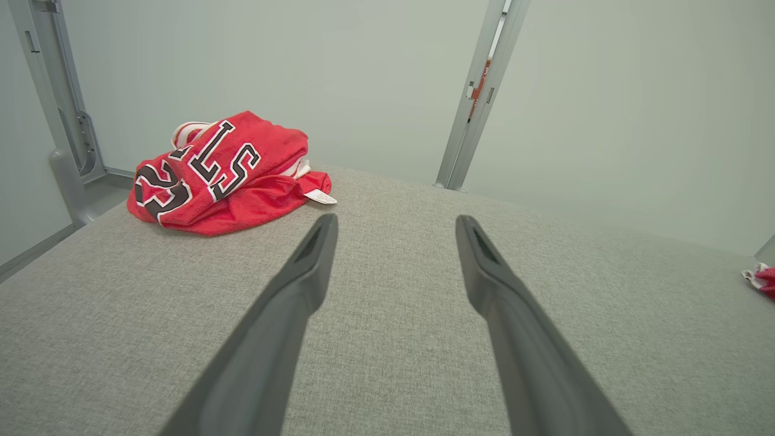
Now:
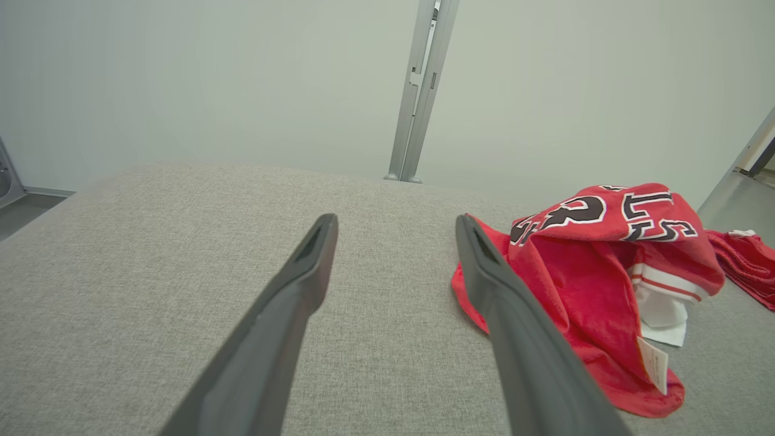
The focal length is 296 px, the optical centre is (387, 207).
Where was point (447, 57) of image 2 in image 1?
[506, 72]
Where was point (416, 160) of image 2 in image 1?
[465, 171]
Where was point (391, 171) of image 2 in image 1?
[438, 180]
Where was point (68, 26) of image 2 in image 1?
[160, 26]
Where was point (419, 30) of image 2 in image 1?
[481, 46]
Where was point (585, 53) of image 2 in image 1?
[650, 76]
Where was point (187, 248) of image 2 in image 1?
[271, 233]
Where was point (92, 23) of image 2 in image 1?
[182, 25]
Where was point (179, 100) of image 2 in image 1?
[249, 100]
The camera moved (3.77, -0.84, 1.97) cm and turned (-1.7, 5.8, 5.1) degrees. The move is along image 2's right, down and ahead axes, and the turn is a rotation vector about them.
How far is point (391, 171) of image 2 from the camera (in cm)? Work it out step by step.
Match in image 1: (438, 180)
Lens distortion: small
Without the rotation = (438, 180) rotated by (1.7, -5.8, -5.1) degrees = (405, 168)
Parallax in x = 405 - 391 = 14 px
Pixels from centre = 405 - 387 = 18 px
Depth = (focal length * move right - pixels from centre * move ahead) / parallax = (296 * 3.77 - 18 * 1.97) / 14 = (1115.92 - 35.46) / 14 = 1080.46 / 14 = 77.2 cm
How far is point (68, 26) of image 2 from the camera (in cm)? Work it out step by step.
Match in image 1: (160, 26)
Lens distortion: too large to triangulate
Estimated depth ≈ 56.0 cm
